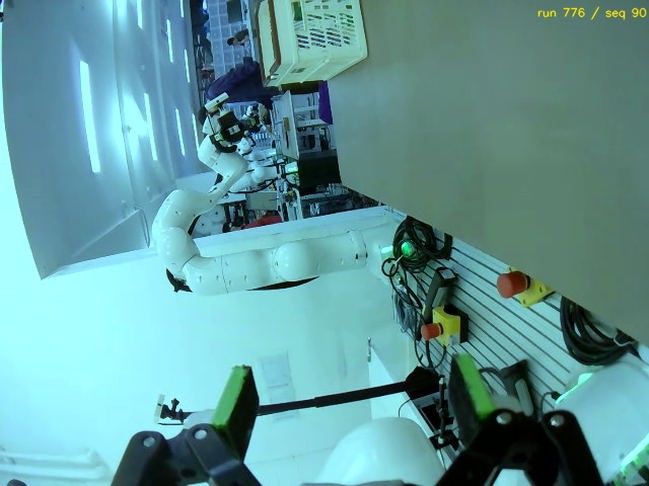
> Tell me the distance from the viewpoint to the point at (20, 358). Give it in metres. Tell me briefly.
The point at (20, 358) sits 1.47 metres from the camera.
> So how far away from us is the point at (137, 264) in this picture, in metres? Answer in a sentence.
Seen from the camera, the point at (137, 264) lies at a depth of 1.46 metres.
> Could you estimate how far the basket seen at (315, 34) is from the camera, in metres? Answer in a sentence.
The distance from the camera to the basket seen at (315, 34) is 0.71 metres.
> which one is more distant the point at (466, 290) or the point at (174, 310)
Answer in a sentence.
Comparing the point at (466, 290) with the point at (174, 310), the object at greater depth is the point at (174, 310).
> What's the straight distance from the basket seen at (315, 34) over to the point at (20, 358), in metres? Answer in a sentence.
The estimated distance from the point at (20, 358) to the basket seen at (315, 34) is 2.03 metres.
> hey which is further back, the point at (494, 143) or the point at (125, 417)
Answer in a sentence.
When the point at (494, 143) and the point at (125, 417) are compared by camera distance, the farther is the point at (125, 417).
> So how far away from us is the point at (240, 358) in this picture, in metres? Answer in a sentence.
The distance between the lens and the point at (240, 358) is 1.53 metres.
